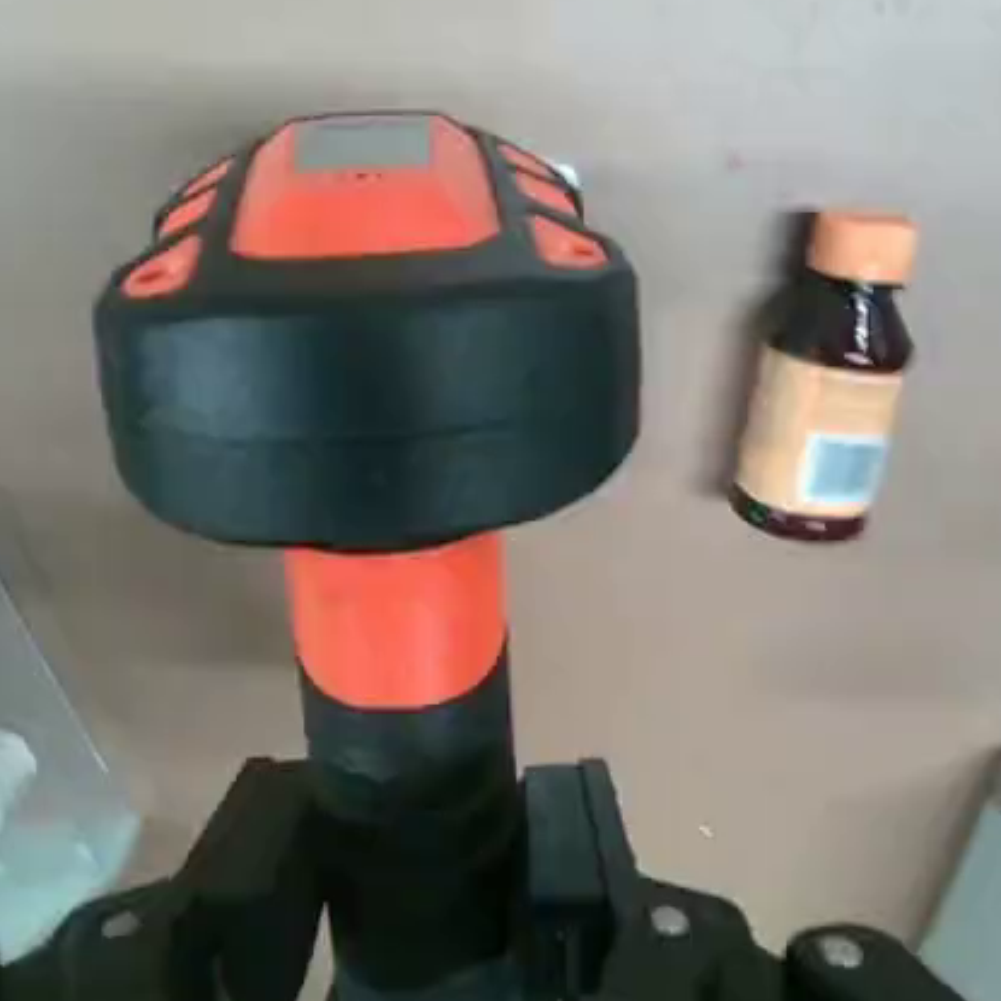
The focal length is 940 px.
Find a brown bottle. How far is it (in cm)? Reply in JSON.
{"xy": [840, 346], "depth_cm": 27.4}
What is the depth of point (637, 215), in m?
0.295
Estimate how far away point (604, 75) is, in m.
0.277
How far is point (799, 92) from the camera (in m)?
0.277
